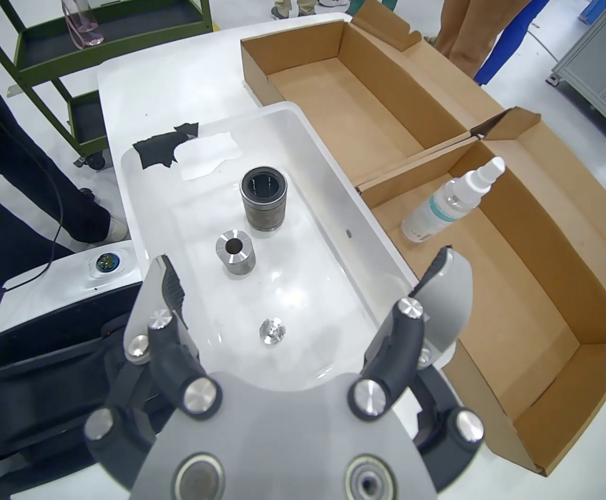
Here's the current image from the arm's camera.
1. To decrease the gap between the white bottle near (459, 195) and the shorter silver bushing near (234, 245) by moving only the white bottle near (459, 195), do I sweep it left or right in the image?
left
2. If tape were laid horizontally from the left edge of the picture, which would it reach using less tape, the white bottle near (459, 195) or the shorter silver bushing?
the shorter silver bushing
